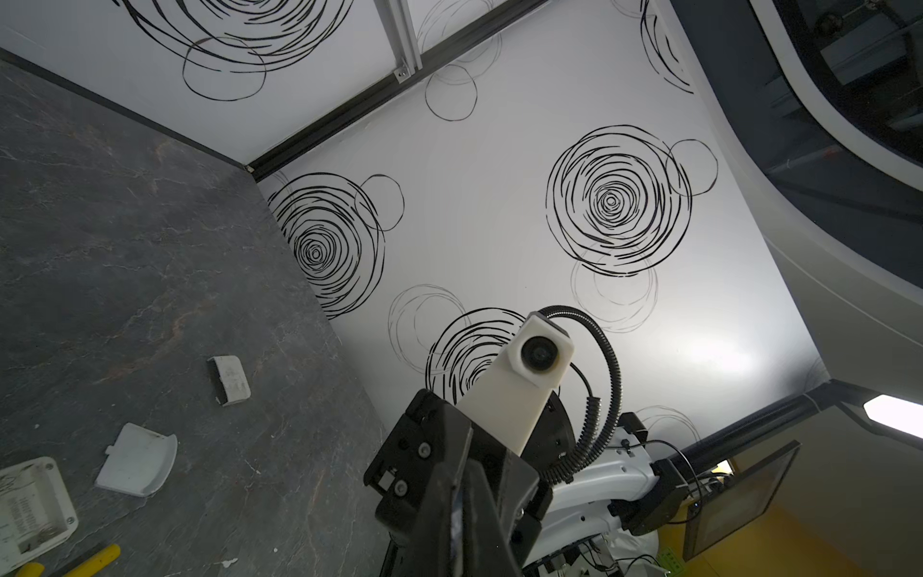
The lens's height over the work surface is 32 cm.
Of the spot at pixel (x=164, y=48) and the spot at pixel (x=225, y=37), the spot at pixel (x=225, y=37) is higher.
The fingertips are 29 cm off the work surface.
